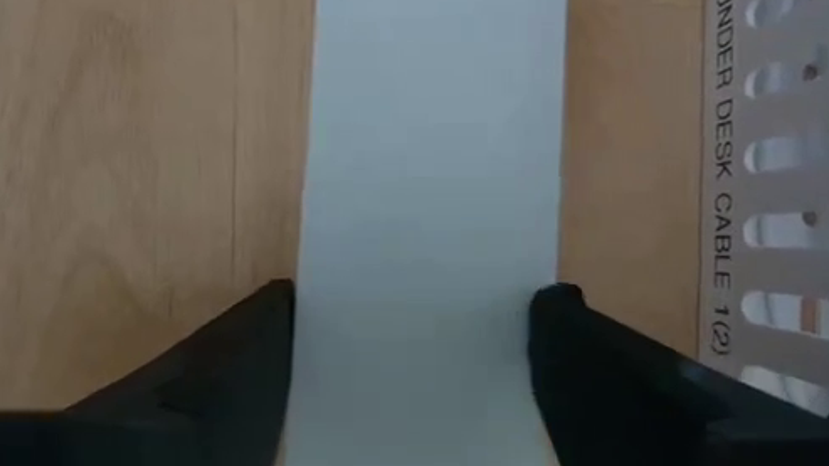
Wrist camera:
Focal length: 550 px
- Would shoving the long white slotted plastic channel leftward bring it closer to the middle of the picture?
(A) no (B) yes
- (B)
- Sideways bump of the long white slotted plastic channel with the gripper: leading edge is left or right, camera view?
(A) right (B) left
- (A)
